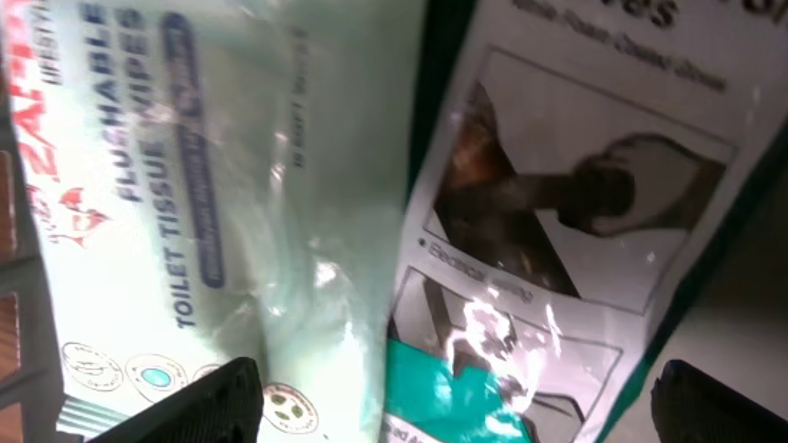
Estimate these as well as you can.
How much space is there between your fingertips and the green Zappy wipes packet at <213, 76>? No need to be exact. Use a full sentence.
The green Zappy wipes packet at <213, 76> sits 7 cm from the gripper's fingertips.
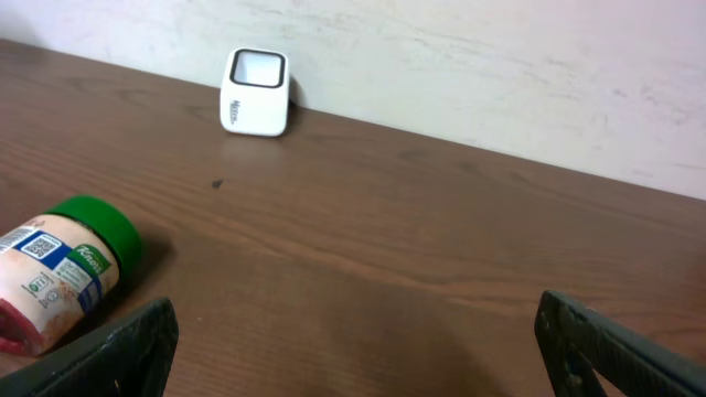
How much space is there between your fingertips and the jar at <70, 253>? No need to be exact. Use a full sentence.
The jar at <70, 253> sits 20 cm from the gripper's fingertips.
